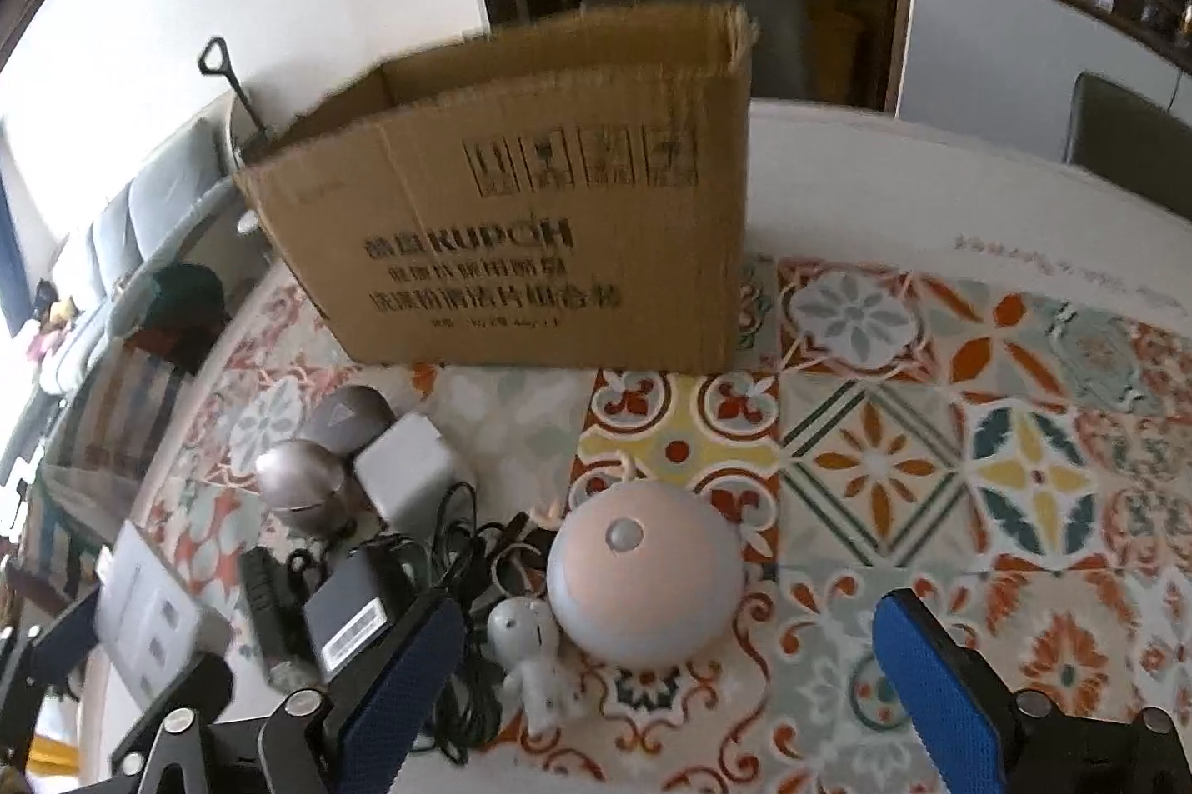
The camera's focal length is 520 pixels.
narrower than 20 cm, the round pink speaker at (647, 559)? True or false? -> true
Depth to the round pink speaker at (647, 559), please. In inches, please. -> 6.5 in
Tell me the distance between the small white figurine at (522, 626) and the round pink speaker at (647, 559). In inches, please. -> 1.9 in
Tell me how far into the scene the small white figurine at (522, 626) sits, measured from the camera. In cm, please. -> 16.3 cm
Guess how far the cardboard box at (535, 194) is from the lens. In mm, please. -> 161 mm
